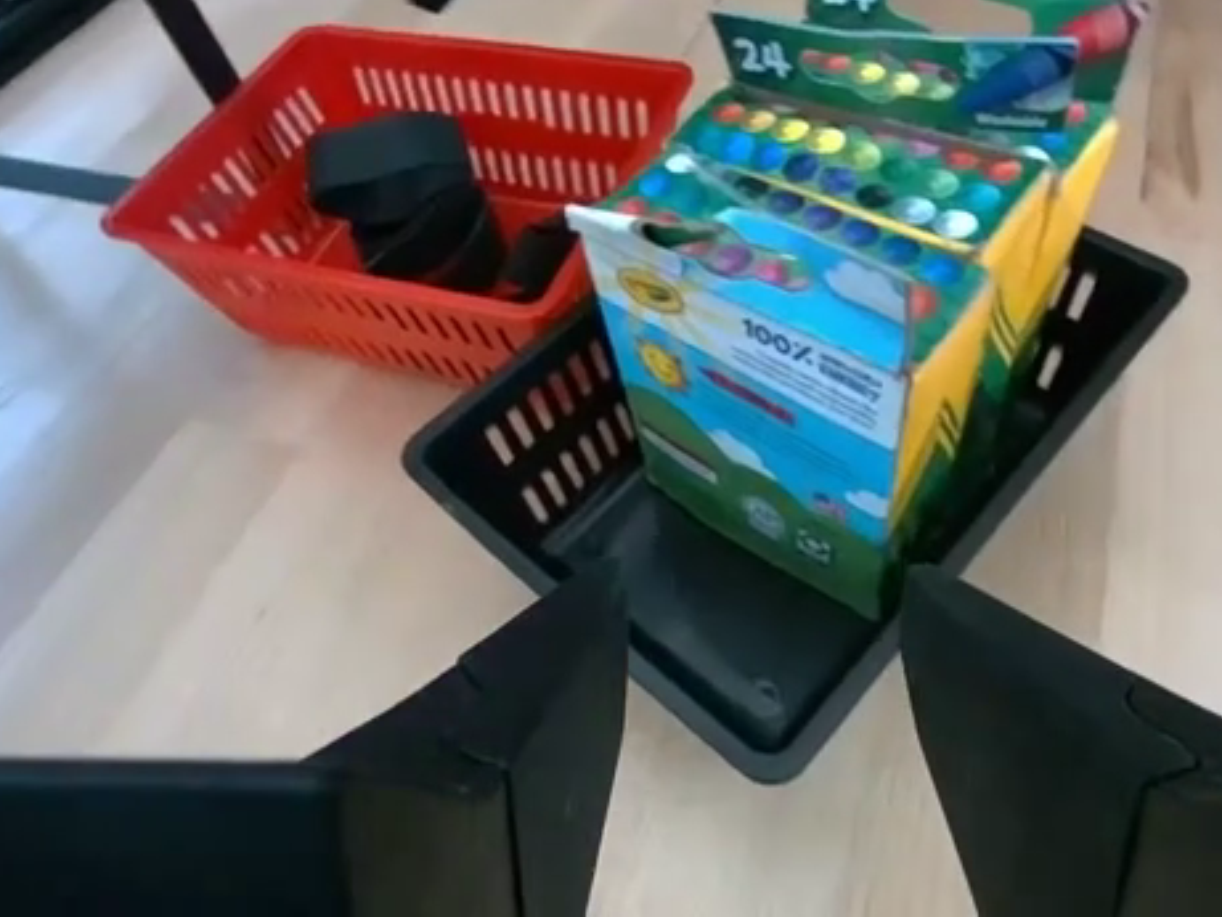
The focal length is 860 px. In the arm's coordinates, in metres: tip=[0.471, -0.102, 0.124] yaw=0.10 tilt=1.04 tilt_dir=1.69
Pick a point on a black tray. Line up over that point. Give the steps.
Black tray: pixel (756, 655)
Going straight down, the gripper lands at: (744, 773)
Offset right in the picture ≈ 0.006 m
Offset up in the picture ≈ 0.044 m
Picture right, in the arm's axes = (cos(yaw), sin(yaw)) = (cos(0.10), sin(0.10)) = (0.995, 0.100)
Picture up, in the arm's axes = (-sin(yaw), cos(yaw)) = (-0.100, 0.995)
Move = offset right × picture right + offset up × picture up = 0.006 × (0.995, 0.100) + 0.044 × (-0.100, 0.995) = (0.002, 0.044) m
Goal = tip + move = (0.471, -0.102) + (0.002, 0.044) = (0.473, -0.058) m
Distance to move = √(0.002² + 0.044²) = 0.044 m
Lined up already (within 0.02 m)? 0.044 ≥ 0.02, so no
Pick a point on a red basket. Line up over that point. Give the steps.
Red basket: pixel (568, 112)
Going straight down, the gripper lands at: (744, 773)
Offset right in the picture ≈ -0.050 m
Offset up in the picture ≈ 0.217 m
Picture right, in the arm's axes = (cos(yaw), sin(yaw)) = (cos(0.10), sin(0.10)) = (0.995, 0.100)
Picture up, in the arm's axes = (-sin(yaw), cos(yaw)) = (-0.100, 0.995)
Move = offset right × picture right + offset up × picture up = -0.050 × (0.995, 0.100) + 0.217 × (-0.100, 0.995) = (-0.071, 0.211) m
Goal = tip + move = (0.471, -0.102) + (-0.071, 0.211) = (0.400, 0.109) m
Distance to move = √((-0.071)² + 0.211²) = 0.223 m
Lined up already (within 0.02 m)? 0.223 ≥ 0.02, so no
